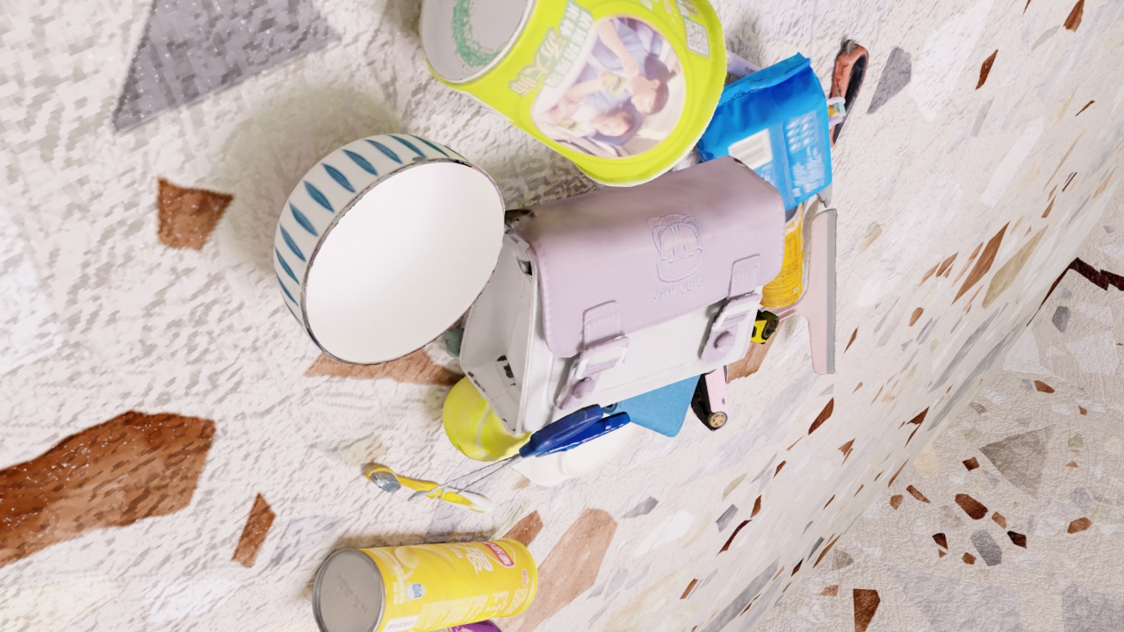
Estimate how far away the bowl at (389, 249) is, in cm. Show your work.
Opposite edges: (274, 242), (503, 242)
Actual span across the view: about 11.4 cm
Apparent span = 503 - 274 = 229 px
Focal length: about 810 px
Depth = focal length * actual span / apparent span = 810 * 11.4 / 229 = 40.3 cm
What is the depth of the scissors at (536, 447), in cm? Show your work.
Opposite edges: (410, 499), (609, 415)
Actual span across the view: about 14.4 cm
Apparent span = sqrt((609 - 410)^2 + (499 - 415)^2) = 216 px
Depth = focal length * actual span / apparent span = 810 * 14.4 / 216 = 54.0 cm
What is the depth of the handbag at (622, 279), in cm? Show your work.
Opposite edges: (462, 343), (784, 232)
Actual span across the view: about 22.4 cm
Apparent span = sqrt((784 - 462)^2 + (343 - 232)^2) = 341 px
Depth = focal length * actual span / apparent span = 810 * 22.4 / 341 = 53.2 cm
